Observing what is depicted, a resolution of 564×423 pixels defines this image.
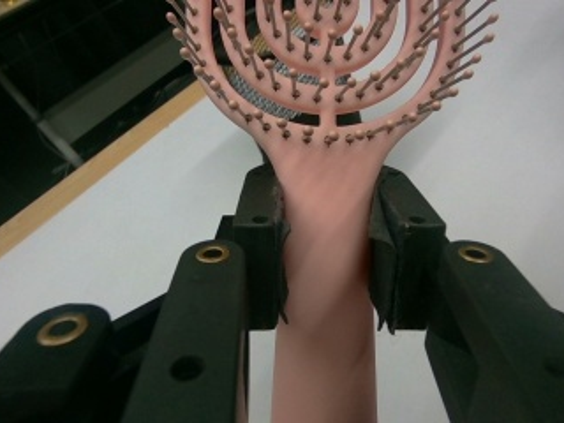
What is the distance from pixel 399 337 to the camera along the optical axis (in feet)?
0.595

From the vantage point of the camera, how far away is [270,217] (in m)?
0.081

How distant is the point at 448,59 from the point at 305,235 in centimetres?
5.3

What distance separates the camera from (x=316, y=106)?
0.088 meters

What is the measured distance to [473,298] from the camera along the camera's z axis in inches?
2.39

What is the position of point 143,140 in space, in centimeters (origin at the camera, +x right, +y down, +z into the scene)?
(-16.0, -8.3, 45.1)

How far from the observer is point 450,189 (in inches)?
9.09

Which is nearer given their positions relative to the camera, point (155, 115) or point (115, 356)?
point (115, 356)

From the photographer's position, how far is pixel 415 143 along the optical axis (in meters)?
0.268

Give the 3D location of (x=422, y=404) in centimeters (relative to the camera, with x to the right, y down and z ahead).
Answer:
(6.0, 8.2, 15.9)

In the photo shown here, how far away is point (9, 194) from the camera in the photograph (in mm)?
1425

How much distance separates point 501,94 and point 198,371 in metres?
0.300

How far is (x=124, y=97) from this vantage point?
5.358ft

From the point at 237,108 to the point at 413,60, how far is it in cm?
4.2

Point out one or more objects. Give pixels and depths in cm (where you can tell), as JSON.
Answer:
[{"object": "mesh cup", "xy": [277, 94]}, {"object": "pink hairbrush", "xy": [325, 133], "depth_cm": 8.9}]

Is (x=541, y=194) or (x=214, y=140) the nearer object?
(x=541, y=194)

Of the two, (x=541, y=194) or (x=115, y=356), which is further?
(x=541, y=194)

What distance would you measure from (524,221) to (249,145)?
22.0cm
